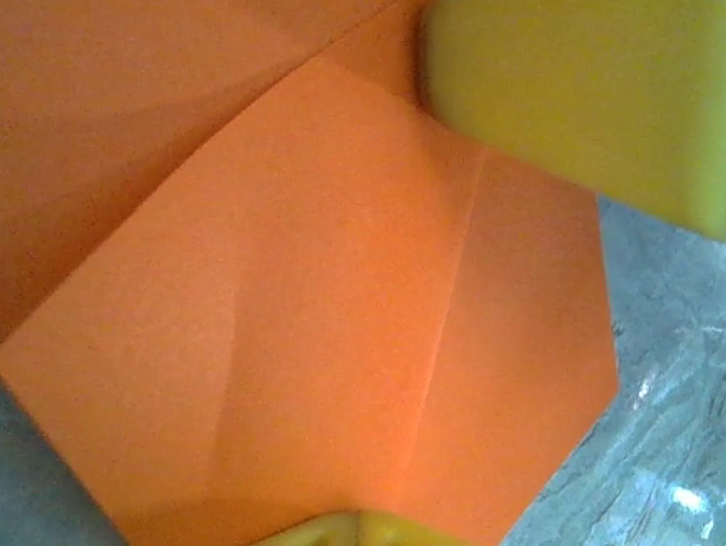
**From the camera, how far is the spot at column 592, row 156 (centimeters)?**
7.0

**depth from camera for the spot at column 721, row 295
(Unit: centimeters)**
18.4

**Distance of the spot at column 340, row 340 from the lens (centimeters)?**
8.2

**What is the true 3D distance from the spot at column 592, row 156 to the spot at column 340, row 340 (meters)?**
0.037

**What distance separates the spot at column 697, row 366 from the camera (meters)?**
0.181

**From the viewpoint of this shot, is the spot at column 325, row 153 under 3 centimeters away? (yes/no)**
No.

